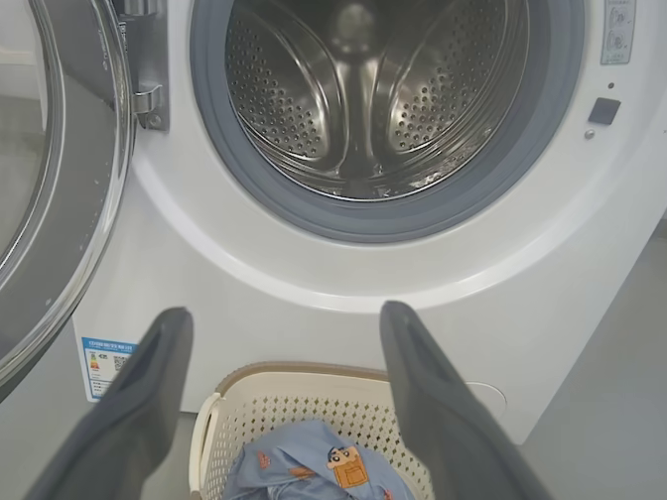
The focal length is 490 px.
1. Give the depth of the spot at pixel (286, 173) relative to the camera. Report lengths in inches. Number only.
19
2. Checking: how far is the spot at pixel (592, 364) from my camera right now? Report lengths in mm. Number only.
854
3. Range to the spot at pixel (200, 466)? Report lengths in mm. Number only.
413
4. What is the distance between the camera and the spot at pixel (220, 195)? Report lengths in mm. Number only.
458
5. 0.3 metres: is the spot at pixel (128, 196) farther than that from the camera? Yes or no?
Yes
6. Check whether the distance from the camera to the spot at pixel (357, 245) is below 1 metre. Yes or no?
Yes
